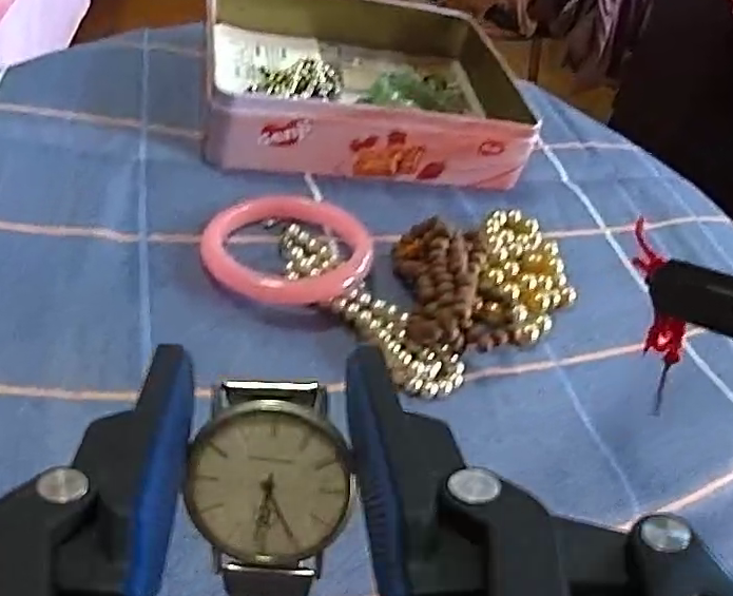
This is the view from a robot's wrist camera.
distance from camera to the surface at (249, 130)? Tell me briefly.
Roughly 32.3 cm.
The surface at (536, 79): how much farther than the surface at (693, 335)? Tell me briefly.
My estimate is 107.5 cm.
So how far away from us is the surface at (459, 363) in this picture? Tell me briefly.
Roughly 27.6 cm from the viewpoint.
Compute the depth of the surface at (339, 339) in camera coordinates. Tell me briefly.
Its depth is about 27.5 cm.
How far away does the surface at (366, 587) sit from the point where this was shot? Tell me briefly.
That's 19.7 cm.
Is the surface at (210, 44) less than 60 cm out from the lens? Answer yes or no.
Yes
